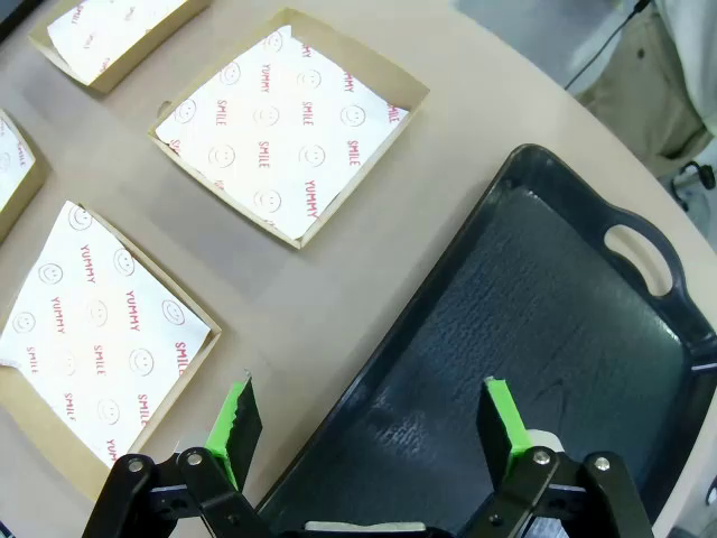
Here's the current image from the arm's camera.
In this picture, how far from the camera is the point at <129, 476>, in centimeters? The z-distance from the camera to the point at <129, 476> is 7.9 centimeters.
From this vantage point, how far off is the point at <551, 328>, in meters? The camera is separated from the point at <551, 328> by 0.265 meters.
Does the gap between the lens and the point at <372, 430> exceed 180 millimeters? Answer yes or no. Yes.
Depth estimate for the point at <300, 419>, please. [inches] The estimated depth of the point at <300, 419> from the camera is 9.2 inches.
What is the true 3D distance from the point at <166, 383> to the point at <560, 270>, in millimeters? Going straight from the point at <166, 383> to the point at <560, 270> covers 278 millimeters.
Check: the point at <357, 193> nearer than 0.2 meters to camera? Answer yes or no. No.
